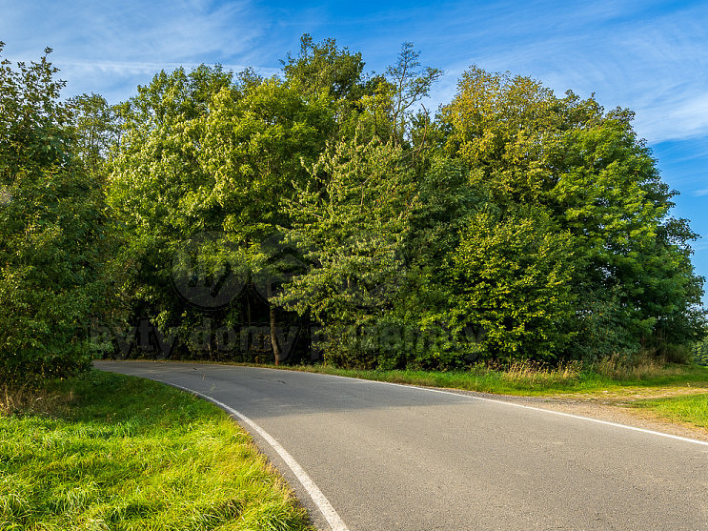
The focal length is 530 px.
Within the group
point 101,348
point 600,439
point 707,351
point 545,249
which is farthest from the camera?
point 707,351

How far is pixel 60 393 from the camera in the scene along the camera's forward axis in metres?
11.8

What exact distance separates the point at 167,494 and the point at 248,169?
1943 centimetres

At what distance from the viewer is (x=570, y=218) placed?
24.7m

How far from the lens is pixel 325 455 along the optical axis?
21.7 feet

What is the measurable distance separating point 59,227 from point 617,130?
2471 centimetres

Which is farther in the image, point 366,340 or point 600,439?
point 366,340

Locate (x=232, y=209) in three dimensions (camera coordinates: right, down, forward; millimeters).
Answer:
(-5720, -2543, 23944)

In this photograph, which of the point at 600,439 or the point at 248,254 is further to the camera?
the point at 248,254

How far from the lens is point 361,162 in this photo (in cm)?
2115

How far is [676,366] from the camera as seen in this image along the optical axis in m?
26.4

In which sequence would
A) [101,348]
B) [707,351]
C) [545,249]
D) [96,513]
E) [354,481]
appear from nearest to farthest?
[96,513]
[354,481]
[101,348]
[545,249]
[707,351]

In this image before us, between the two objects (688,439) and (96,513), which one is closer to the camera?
(96,513)

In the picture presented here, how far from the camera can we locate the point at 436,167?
2210 cm

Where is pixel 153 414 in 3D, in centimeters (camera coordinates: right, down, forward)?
(-400, 295, 994)

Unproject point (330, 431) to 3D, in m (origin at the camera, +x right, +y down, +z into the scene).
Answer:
(-0.41, 2.57, 8.07)

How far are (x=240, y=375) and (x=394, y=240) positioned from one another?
7.48 meters

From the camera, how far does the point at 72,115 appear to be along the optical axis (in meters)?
12.9

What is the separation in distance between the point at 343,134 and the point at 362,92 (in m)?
5.54

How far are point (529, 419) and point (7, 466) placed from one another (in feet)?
24.8

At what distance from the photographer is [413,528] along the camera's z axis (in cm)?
425

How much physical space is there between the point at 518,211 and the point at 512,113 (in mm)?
5486

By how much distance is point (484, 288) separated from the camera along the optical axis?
19538 mm
